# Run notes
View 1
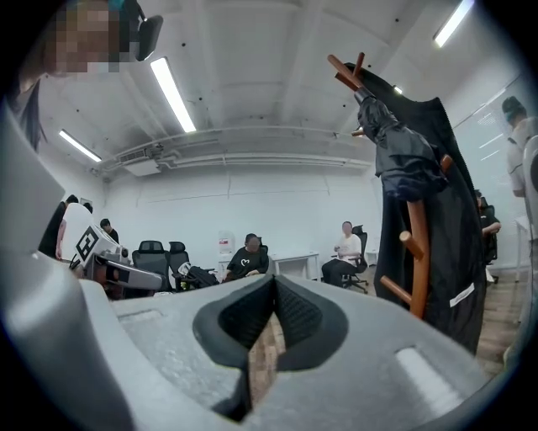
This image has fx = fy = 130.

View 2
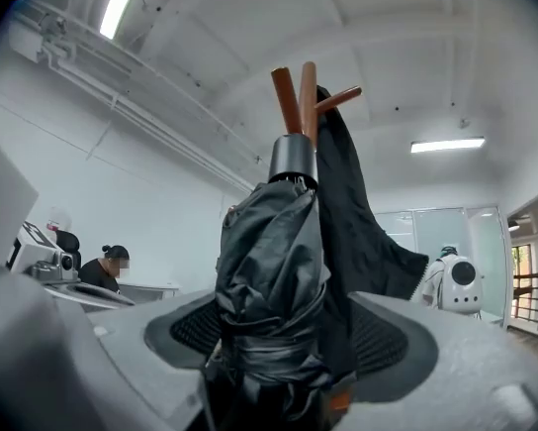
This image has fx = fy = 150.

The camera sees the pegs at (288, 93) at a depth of 0.4 feet.
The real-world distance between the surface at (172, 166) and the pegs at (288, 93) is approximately 9.5 feet.
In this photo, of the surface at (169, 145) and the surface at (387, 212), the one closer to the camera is the surface at (169, 145).
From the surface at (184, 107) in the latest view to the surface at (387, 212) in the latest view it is 14.2 feet.
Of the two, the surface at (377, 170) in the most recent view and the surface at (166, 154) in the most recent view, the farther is the surface at (377, 170) in the most recent view.
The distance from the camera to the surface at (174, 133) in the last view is 6.2 feet.
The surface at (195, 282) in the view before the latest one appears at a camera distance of 4.7 feet.
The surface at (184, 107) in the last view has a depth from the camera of 6.9 feet.
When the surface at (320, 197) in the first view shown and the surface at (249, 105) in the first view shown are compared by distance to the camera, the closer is the surface at (249, 105) in the first view shown.
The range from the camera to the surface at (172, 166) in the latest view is 7.7 feet.
